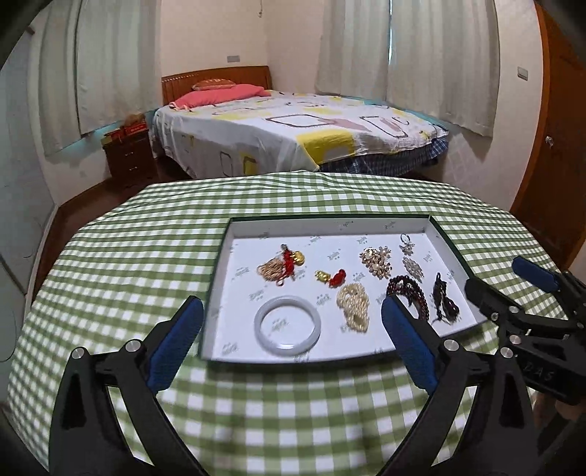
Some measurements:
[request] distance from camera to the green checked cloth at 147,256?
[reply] 11.9 in
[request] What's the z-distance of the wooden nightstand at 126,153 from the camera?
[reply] 58.0 in
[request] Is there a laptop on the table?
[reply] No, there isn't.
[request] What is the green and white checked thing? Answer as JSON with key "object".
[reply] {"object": "tablecloth"}
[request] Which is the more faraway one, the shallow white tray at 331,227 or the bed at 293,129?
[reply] the bed
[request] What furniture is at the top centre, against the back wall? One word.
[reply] Bed
